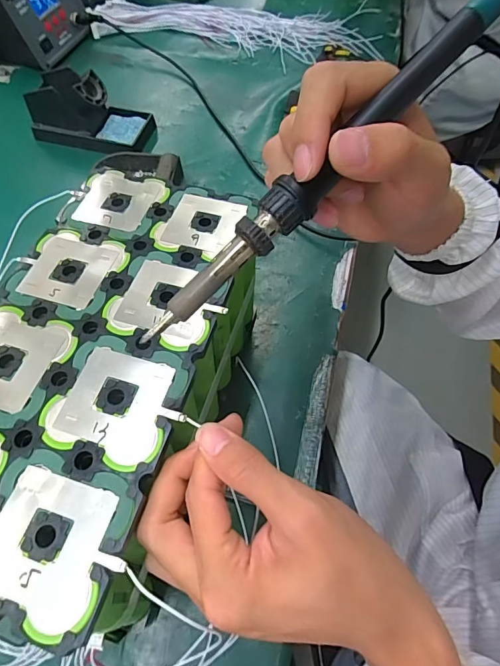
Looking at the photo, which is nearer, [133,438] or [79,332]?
[133,438]

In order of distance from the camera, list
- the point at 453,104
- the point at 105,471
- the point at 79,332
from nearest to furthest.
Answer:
the point at 105,471 < the point at 79,332 < the point at 453,104

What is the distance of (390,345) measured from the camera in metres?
1.22

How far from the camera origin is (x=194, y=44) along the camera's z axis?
2.111 feet

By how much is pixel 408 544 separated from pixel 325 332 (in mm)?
240

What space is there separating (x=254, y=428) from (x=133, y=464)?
0.587 feet

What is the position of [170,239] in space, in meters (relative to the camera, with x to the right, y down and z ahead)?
(-0.055, -0.065, 0.282)

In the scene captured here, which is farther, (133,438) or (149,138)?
(149,138)

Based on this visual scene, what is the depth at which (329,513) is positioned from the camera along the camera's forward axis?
0.602ft

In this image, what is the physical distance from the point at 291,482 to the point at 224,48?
688mm

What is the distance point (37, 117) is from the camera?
51.8 centimetres

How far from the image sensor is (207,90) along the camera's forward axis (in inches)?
23.12

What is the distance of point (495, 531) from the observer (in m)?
0.33

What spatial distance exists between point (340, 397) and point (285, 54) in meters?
0.52

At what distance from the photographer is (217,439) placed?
20.4cm

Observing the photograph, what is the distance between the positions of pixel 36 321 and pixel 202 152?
36.8cm

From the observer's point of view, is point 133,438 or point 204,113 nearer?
point 133,438

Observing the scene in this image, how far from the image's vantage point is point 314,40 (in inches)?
25.07

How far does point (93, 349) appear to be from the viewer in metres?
0.24

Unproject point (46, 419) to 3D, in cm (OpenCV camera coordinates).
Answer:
(-10.6, 4.4, 21.6)

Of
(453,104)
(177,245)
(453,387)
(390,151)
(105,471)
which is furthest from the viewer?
(453,387)

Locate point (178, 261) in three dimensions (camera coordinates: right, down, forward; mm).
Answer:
(-48, -49, 273)
